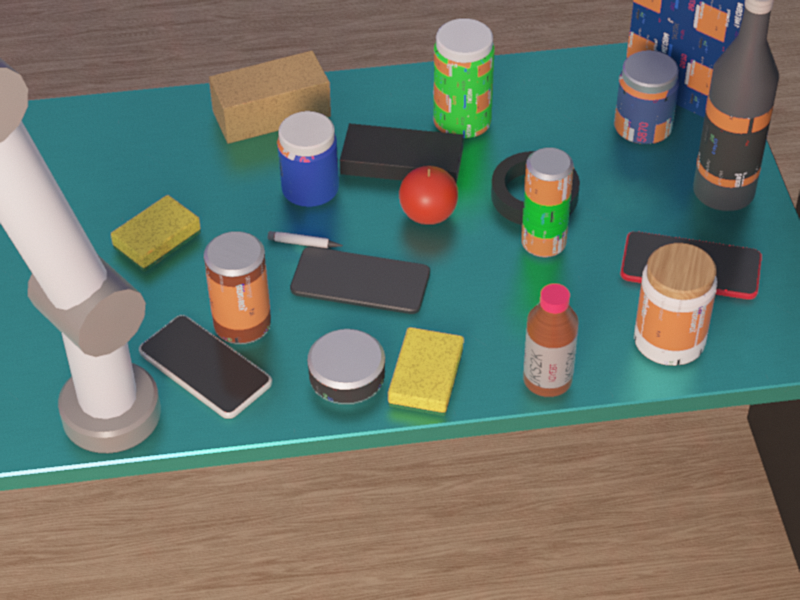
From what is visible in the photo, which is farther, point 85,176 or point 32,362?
point 85,176

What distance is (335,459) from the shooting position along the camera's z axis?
9.625 ft

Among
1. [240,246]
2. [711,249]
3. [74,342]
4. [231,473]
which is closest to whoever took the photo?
[74,342]

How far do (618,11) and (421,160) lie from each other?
5.723 feet

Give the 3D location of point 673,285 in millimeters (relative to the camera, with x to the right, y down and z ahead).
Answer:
(292, -15, 1830)

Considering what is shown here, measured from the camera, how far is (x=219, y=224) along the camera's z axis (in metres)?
2.07

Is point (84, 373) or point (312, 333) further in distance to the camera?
point (312, 333)

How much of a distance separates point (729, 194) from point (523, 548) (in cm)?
94.4

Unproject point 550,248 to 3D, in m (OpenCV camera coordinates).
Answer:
(0.177, -0.061, 2.014)

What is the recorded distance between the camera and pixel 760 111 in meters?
1.96

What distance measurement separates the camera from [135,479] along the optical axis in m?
2.91

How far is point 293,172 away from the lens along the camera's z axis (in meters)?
2.04

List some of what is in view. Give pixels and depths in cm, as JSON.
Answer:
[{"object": "can", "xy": [346, 366], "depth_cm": 187.5}]

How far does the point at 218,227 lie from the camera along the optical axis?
2.07 meters

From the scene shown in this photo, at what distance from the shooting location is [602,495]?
2.88 meters

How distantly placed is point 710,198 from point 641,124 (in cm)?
13.3

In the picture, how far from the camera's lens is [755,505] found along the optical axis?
2.86 metres
